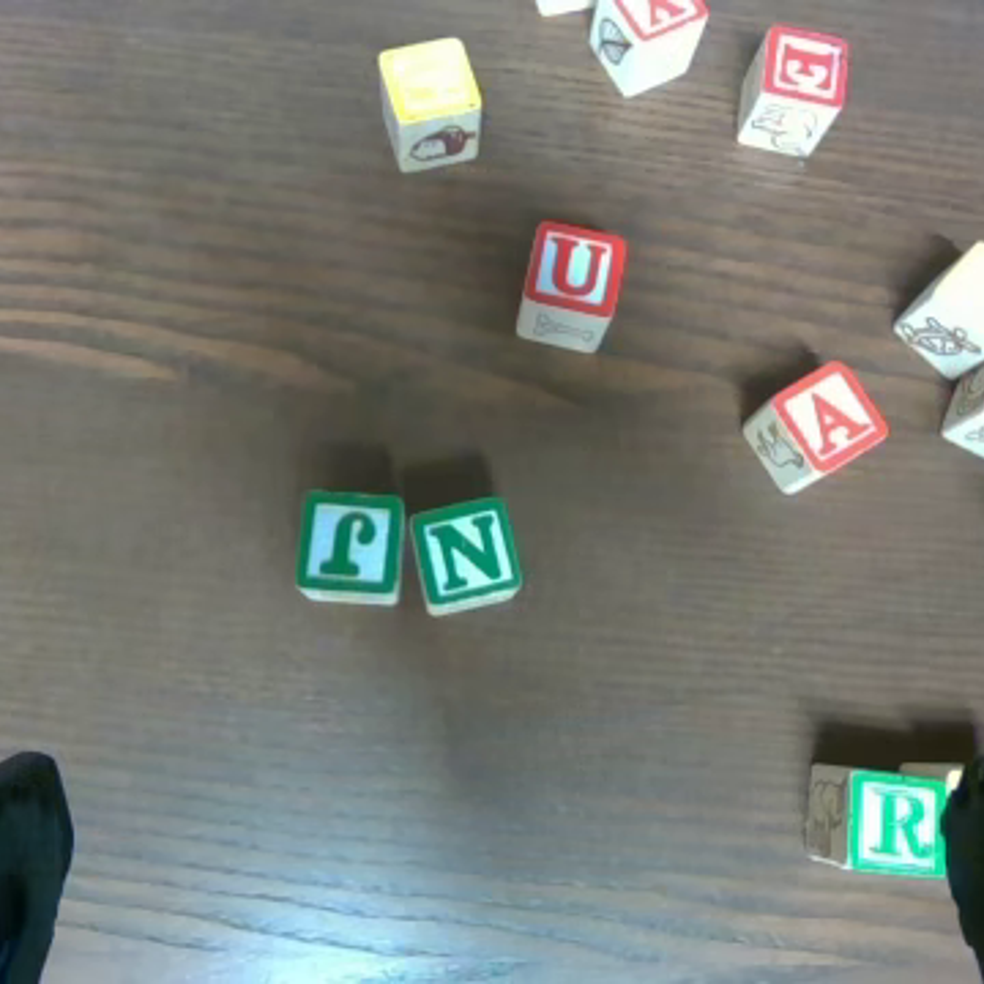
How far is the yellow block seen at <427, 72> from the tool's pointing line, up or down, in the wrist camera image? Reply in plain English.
In the wrist view, the vertical jog that puts the tool tip in line with the yellow block seen at <427, 72> is 0.068 meters up.

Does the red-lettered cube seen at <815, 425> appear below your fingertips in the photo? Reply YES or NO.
NO.

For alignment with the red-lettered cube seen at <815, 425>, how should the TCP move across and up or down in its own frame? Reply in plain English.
The in-plane displacement from the gripper axis to the red-lettered cube seen at <815, 425> amounts to 0.103 meters right and 0.034 meters down.

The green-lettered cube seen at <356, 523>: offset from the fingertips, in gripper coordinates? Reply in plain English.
The hand-frame displacement from the fingertips to the green-lettered cube seen at <356, 523> is 0.042 meters left, 0.054 meters down and 0.166 meters forward.

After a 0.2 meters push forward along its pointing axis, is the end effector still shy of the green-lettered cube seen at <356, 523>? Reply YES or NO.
NO

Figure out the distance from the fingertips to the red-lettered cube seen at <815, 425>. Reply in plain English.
The red-lettered cube seen at <815, 425> is located 0.224 meters from the end effector's fingertips.

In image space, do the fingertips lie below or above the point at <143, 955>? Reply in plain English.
In the photo, the fingertips are above the point at <143, 955>.

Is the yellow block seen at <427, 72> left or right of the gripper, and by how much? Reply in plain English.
Lining my fingers up with the yellow block seen at <427, 72> takes a sideways move of 0.024 meters left.

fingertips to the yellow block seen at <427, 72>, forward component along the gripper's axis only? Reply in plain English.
Measured along the approach axis, the fingertips are short of the yellow block seen at <427, 72> by 0.265 meters.

